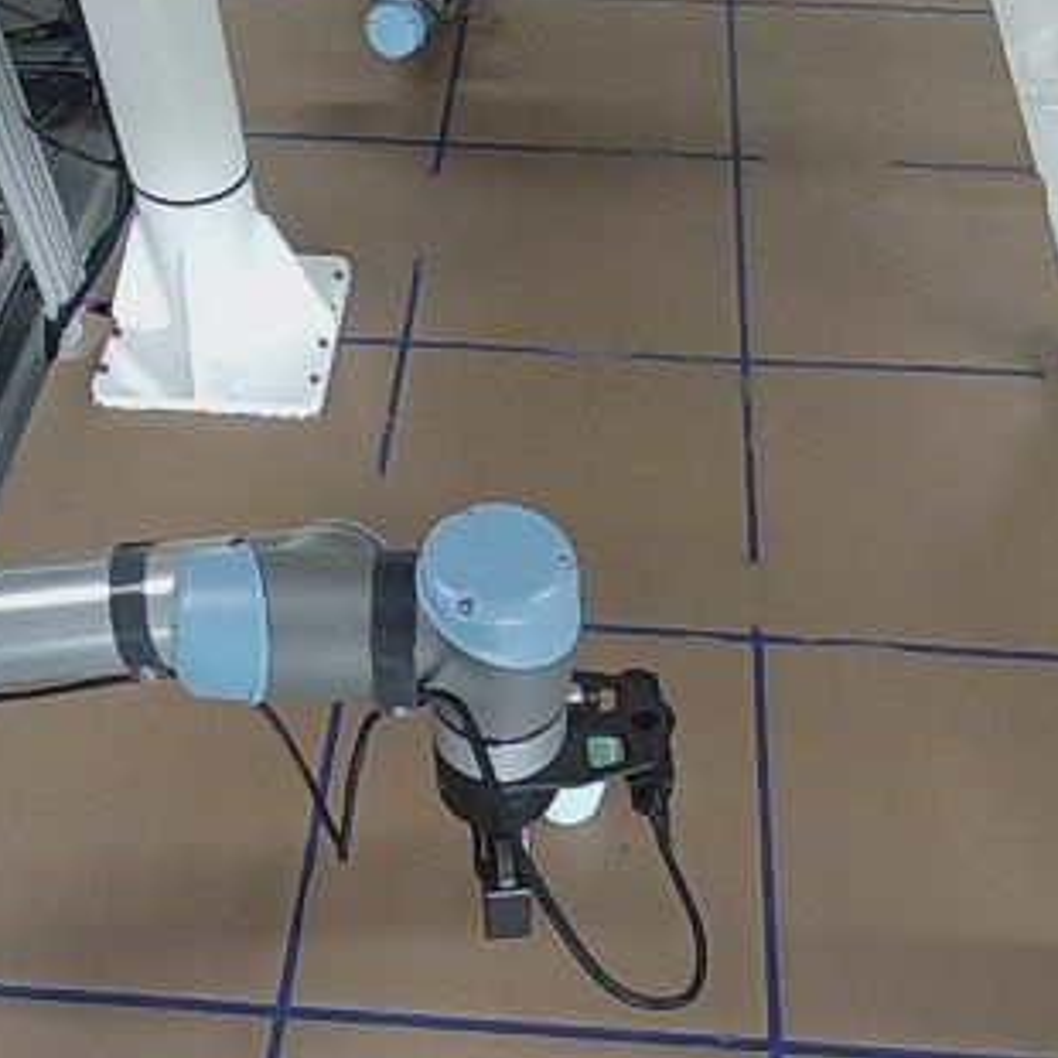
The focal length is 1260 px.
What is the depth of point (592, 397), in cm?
144.1
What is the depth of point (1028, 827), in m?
1.121
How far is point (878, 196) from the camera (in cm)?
165.5
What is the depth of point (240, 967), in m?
1.046
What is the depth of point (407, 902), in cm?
107.8
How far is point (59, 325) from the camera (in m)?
1.441
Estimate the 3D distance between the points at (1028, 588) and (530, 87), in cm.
104.4
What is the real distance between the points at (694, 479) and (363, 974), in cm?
64.1
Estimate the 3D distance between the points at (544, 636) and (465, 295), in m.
1.057
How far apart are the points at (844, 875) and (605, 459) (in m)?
0.533
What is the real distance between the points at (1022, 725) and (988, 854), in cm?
14.8
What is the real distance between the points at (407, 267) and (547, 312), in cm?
19.1
